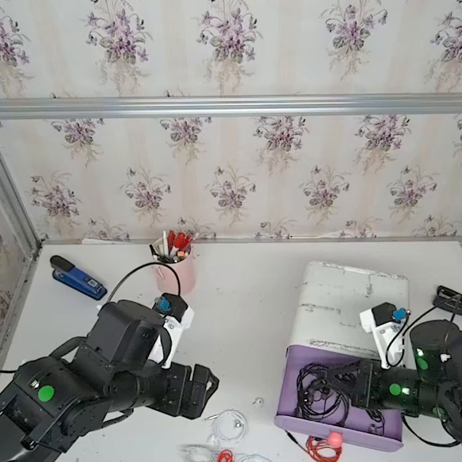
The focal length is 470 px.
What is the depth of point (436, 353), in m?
0.54
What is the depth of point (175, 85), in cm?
96.3
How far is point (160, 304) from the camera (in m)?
0.58
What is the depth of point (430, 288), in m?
1.14
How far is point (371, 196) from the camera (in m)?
1.19
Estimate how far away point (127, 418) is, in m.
0.57
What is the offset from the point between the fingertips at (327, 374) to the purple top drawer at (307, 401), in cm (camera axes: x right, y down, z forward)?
-2.2, 5.4, 5.3
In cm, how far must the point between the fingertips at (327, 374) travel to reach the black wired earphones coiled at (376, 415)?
12.8
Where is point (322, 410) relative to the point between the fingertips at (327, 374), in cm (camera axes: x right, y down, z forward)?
-0.7, 5.5, -0.1
